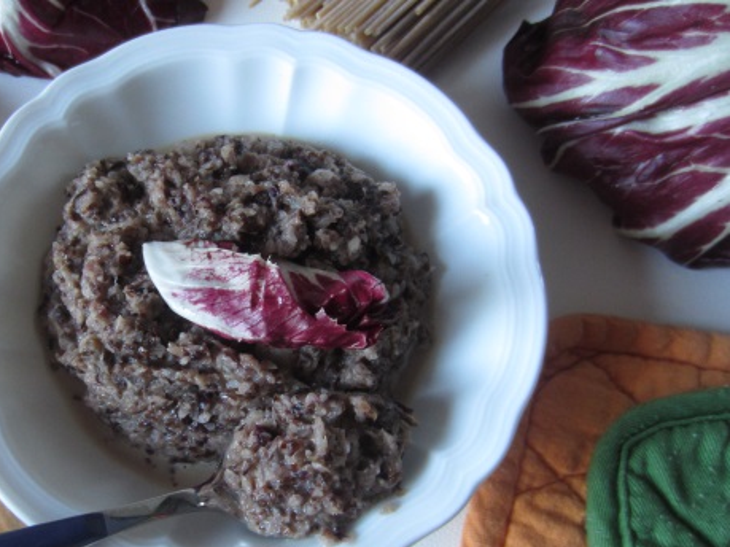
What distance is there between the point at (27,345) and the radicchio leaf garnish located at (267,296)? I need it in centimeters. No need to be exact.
approximately 10 cm
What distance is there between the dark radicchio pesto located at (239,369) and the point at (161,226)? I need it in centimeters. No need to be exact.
approximately 6 cm
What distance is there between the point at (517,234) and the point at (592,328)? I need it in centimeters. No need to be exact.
approximately 7 cm
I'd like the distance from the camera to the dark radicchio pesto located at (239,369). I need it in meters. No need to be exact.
approximately 0.42 m
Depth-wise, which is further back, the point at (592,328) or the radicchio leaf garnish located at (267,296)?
the point at (592,328)
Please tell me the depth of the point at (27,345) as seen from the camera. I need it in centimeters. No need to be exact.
approximately 46 cm
